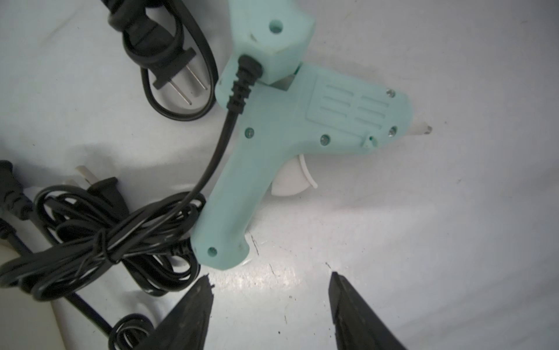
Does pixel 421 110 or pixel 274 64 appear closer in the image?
pixel 274 64

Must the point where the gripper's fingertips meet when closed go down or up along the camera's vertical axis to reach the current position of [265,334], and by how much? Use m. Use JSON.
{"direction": "down", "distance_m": 0.059}

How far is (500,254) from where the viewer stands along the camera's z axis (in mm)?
131

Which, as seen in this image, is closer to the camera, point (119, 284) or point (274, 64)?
point (274, 64)

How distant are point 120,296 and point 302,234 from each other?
13.9 centimetres

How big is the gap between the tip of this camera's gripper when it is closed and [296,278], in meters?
0.05

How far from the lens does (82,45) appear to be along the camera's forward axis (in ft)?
0.39

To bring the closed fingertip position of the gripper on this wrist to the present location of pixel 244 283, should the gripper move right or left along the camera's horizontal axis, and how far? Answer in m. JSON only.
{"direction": "left", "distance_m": 0.020}

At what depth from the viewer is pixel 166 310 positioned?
0.14 meters

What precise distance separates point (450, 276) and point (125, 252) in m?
0.20

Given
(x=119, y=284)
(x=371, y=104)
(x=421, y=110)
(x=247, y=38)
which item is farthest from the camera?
(x=119, y=284)

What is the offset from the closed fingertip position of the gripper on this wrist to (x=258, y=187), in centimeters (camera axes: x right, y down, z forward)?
(-0.8, -4.5, 0.8)

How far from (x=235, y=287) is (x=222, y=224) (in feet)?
0.20

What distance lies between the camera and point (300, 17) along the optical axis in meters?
0.07

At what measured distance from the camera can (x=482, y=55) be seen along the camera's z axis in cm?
11.3

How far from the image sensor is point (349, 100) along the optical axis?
95mm

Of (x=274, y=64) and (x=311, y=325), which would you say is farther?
(x=311, y=325)

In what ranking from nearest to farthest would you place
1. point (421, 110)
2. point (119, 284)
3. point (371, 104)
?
point (371, 104) < point (421, 110) < point (119, 284)

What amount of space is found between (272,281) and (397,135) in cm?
11.5

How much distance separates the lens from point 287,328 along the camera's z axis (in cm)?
14.3

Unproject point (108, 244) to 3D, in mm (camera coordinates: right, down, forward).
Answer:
(-83, 33, 99)

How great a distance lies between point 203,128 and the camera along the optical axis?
12.3cm

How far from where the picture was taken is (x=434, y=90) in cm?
11.7

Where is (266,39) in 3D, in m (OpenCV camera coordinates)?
(-0.002, -0.047, 0.072)

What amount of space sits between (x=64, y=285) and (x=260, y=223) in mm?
106

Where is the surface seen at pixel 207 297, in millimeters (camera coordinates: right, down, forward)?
(-30, 53, 91)

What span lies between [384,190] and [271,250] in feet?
0.27
